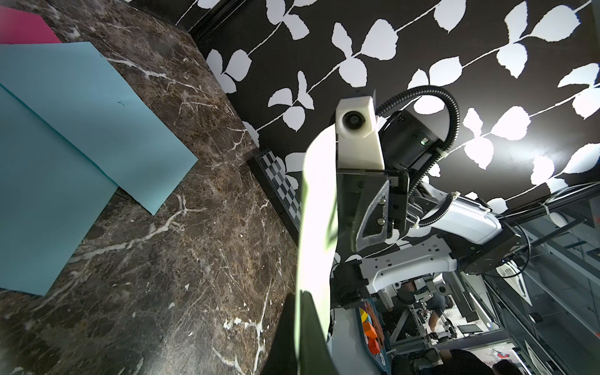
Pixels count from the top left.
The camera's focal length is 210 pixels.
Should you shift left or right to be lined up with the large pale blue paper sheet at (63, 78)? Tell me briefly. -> Pretty sure it's left.
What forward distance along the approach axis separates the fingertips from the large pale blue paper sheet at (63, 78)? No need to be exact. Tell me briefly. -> Something like 21 cm.
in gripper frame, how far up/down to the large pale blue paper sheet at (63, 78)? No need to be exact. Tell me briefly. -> Go 8 cm up.
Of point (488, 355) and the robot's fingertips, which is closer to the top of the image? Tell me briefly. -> The robot's fingertips are closer to the top edge than point (488, 355).
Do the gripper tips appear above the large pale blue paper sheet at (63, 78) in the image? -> No.
